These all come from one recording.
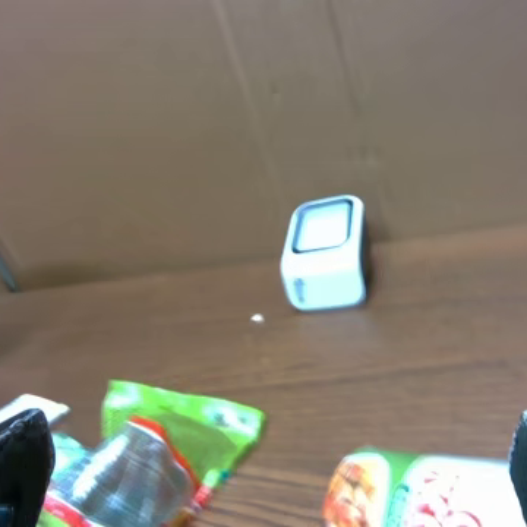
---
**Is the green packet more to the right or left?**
Right

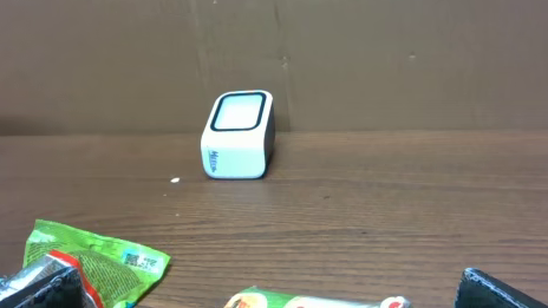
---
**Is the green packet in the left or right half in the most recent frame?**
Left

